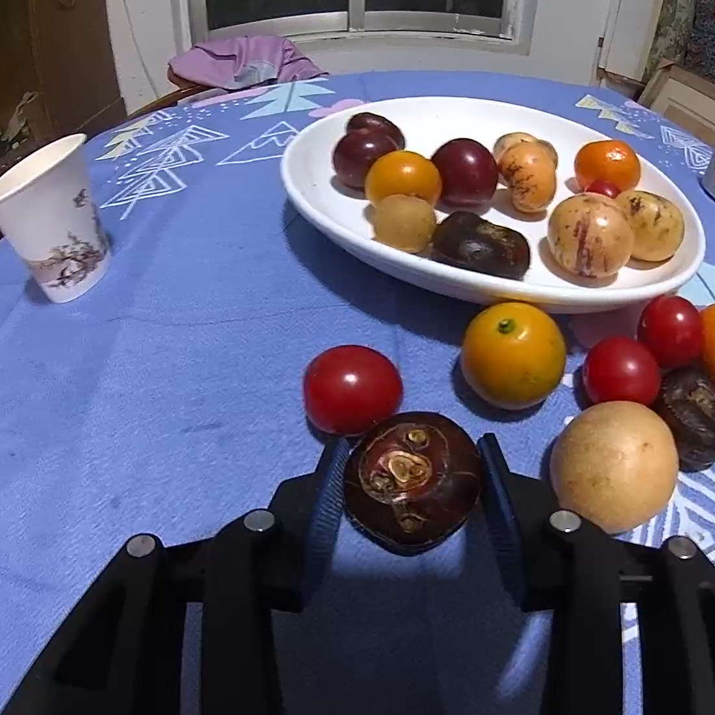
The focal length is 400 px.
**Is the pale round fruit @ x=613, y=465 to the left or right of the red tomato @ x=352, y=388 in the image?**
right

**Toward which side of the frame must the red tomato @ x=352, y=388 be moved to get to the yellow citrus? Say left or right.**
right

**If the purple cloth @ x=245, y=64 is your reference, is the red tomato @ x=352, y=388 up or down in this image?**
down

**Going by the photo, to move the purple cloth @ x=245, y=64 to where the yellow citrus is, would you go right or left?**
right

